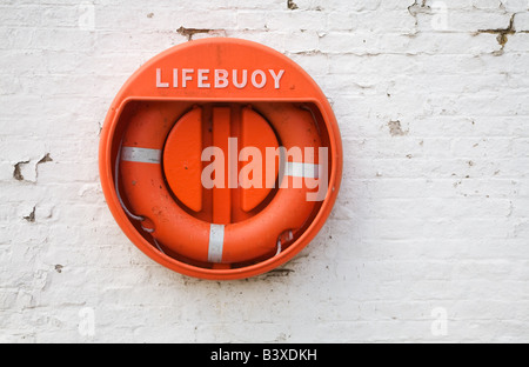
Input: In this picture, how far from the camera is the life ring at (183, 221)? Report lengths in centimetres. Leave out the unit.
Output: 270.4
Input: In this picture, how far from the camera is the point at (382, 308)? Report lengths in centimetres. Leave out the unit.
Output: 290.8
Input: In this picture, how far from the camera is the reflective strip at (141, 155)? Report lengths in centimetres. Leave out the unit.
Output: 268.8
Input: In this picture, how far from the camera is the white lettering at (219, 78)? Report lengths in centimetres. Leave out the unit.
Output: 263.7
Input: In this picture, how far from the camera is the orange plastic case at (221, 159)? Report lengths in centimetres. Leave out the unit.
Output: 273.7
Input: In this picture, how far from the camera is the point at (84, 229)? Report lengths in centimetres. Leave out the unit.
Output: 284.3
